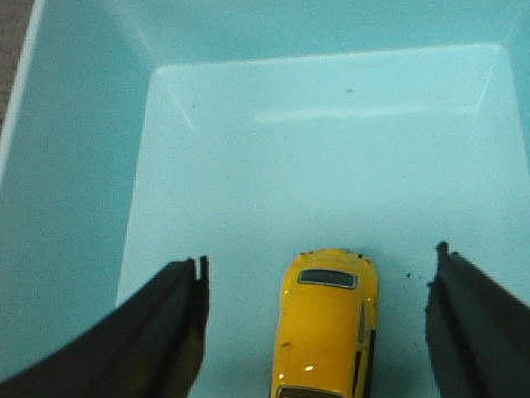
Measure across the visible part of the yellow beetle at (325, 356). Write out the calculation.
Actual span ≈ 4.0 cm
Endpoints: (275, 352), (370, 360)
Span in the image = sqrt((370 - 275)^2 + (360 - 352)^2) = 95 px
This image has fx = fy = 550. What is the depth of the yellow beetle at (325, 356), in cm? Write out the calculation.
Distance from the camera = focal length * actual span / span in the image = 550 * 4.0 / 95 = 23.2 cm
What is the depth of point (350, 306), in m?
0.235
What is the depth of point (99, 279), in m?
0.268
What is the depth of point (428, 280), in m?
0.273
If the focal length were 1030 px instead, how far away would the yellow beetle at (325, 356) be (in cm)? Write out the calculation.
Distance from the camera = focal length * actual span / span in the image = 1030 * 4.0 / 95 = 43.4 cm
